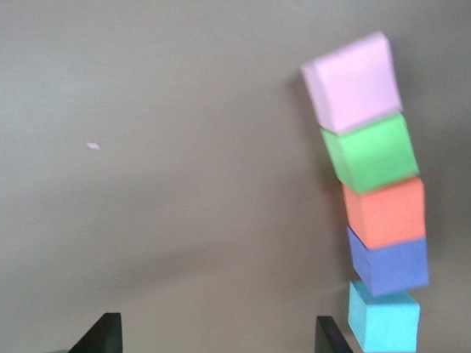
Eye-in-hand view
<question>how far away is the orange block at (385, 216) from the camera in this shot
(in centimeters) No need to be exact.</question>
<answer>About 32 cm</answer>
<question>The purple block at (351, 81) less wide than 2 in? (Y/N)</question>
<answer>N</answer>
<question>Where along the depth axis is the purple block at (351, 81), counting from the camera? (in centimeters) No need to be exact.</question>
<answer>About 27 cm</answer>
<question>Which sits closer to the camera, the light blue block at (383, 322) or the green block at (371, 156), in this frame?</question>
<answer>The green block</answer>
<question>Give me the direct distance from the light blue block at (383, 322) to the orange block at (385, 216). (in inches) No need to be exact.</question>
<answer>About 5 in</answer>
